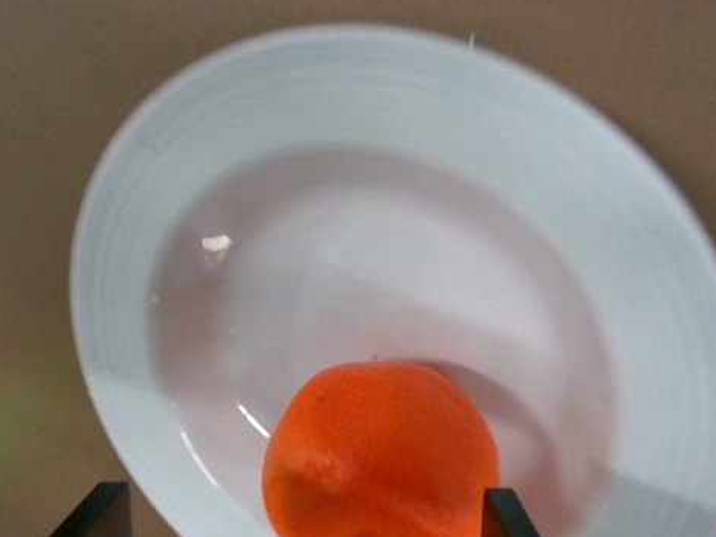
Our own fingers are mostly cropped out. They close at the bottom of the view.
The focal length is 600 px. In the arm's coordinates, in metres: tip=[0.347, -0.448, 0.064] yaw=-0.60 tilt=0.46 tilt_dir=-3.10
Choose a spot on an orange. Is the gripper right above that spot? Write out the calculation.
Orange: at (379, 477)
Where the gripper would land: (307, 519)
Error right in the image ~ 0.021 m
Error up in the image ~ 0.018 m
Image right, in the arm's axes = (cos(yaw), sin(yaw)) = (cos(-0.60), sin(-0.60)) = (0.825, -0.565)
Image up, in the arm's axes = (-sin(yaw), cos(yaw)) = (0.565, 0.825)
Move = error right * image right + error up * image up = 0.021 * (0.825, -0.565) + 0.018 * (0.565, 0.825) = (0.027, 0.003) m
New position = tip + move = (0.347, -0.448) + (0.027, 0.003) = (0.374, -0.445) m
Distance to move = sqrt(0.027**2 + 0.003**2) = 0.027 m
Lined up (within 0.02 m)? 0.027 >= 0.02, so no
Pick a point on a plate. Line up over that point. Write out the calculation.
Plate: at (216, 120)
Where the gripper would land: (307, 519)
Error right in the image ~ -0.044 m
Error up in the image ~ 0.103 m
Image right, in the arm's axes = (cos(yaw), sin(yaw)) = (cos(-0.60), sin(-0.60)) = (0.825, -0.565)
Image up, in the arm's axes = (-sin(yaw), cos(yaw)) = (0.565, 0.825)
Move = error right * image right + error up * image up = -0.044 * (0.825, -0.565) + 0.103 * (0.565, 0.825) = (0.022, 0.110) m
New position = tip + move = (0.347, -0.448) + (0.022, 0.110) = (0.369, -0.338) m
Distance to move = sqrt(0.022**2 + 0.110**2) = 0.112 m
Lined up before moving (within 0.02 m)? 0.112 >= 0.02, so no
